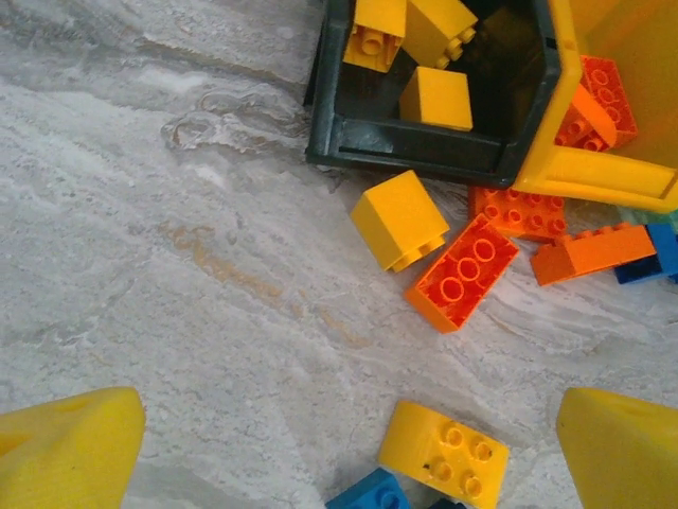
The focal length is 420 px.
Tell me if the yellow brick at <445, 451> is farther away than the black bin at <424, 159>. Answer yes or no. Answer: no
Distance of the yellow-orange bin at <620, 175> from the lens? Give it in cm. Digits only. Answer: 24.8
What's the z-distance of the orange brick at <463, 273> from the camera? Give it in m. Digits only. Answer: 0.229
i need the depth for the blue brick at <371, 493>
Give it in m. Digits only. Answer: 0.182
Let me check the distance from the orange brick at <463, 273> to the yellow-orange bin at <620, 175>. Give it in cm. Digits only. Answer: 11.8
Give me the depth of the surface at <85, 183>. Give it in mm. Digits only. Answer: 210
